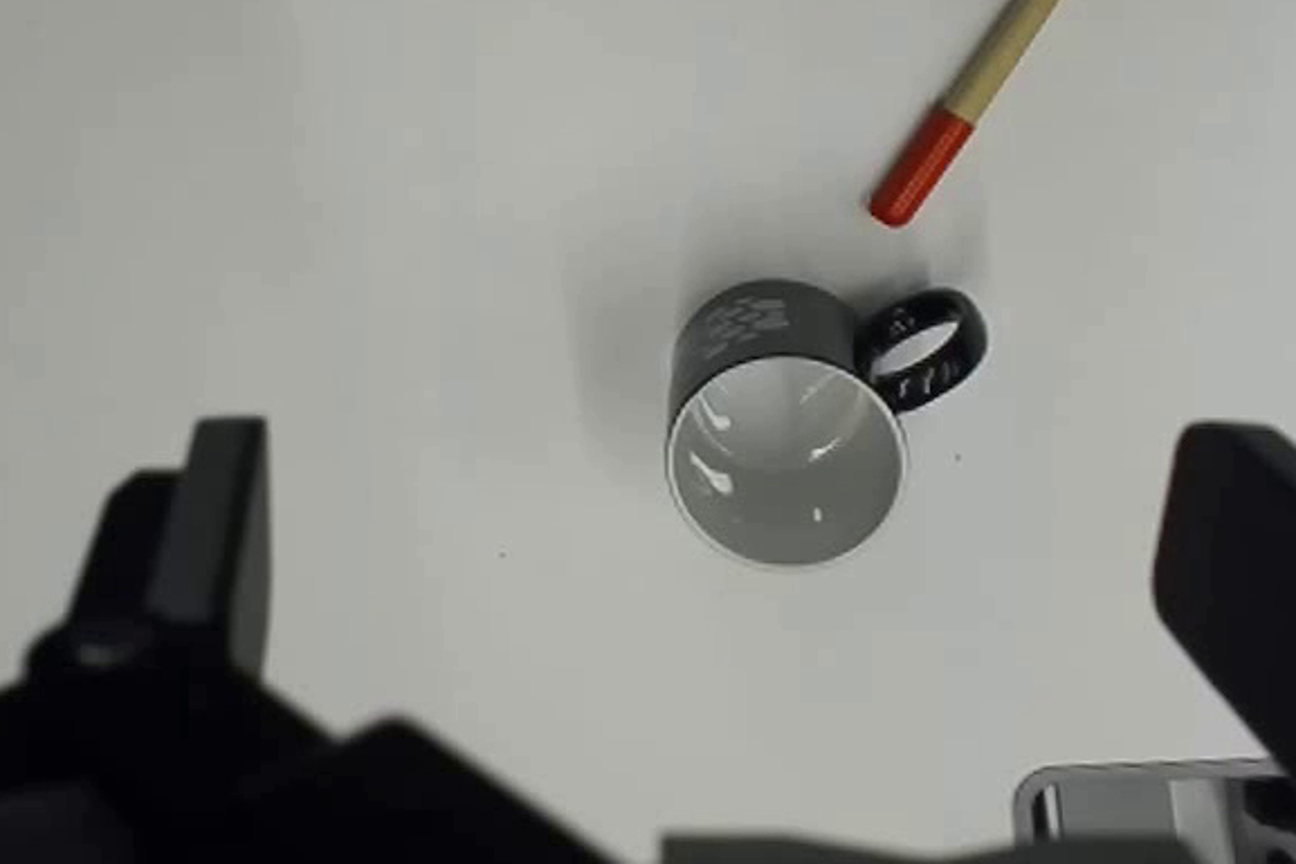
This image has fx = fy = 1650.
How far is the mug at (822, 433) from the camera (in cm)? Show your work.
Actual size ≈ 10.9 cm
Edge pixels: (816, 564), (830, 295)
Size in the image = √((830 − 816)² + (564 − 295)²) = 269 px
Depth = focal length × actual size ÷ size in the image = 1650 × 10.9 ÷ 269 = 66.9 cm
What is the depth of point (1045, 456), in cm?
67.9
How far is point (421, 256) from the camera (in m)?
0.711
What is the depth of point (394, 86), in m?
0.693
